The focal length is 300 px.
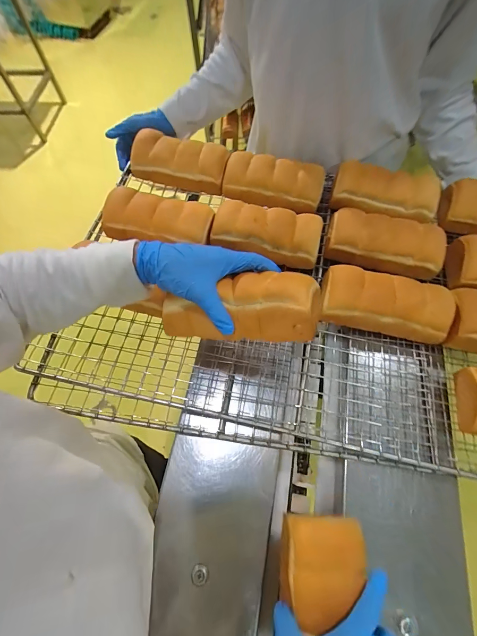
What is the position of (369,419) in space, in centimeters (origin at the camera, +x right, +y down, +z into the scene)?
(19.7, 15.2, 44.8)

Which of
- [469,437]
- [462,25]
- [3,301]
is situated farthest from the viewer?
[462,25]

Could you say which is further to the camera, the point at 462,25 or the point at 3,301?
the point at 462,25

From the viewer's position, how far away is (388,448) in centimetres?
42.3

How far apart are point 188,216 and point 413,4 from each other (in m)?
0.43

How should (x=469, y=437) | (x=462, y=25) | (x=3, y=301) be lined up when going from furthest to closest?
(x=462, y=25) > (x=469, y=437) > (x=3, y=301)

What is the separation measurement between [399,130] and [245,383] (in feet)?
1.85

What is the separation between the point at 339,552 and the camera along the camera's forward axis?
1.058ft

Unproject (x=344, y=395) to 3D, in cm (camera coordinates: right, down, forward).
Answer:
(16.3, 11.9, 45.7)

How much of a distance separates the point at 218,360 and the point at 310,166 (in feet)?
1.29

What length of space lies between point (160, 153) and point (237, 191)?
0.18 m

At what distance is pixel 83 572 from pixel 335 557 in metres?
0.25

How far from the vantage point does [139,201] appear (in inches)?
21.44

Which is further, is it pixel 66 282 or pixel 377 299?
pixel 377 299

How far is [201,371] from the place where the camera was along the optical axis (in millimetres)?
474

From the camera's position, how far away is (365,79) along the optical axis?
51.5 cm

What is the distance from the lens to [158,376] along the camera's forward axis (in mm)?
464

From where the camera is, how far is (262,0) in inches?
16.94

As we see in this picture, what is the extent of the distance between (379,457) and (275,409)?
0.16 metres

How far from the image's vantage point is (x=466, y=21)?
475 mm

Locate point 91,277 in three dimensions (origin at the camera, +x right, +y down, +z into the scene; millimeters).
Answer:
(-164, -45, 332)

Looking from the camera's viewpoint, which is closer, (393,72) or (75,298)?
(75,298)

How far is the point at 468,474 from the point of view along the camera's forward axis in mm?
403
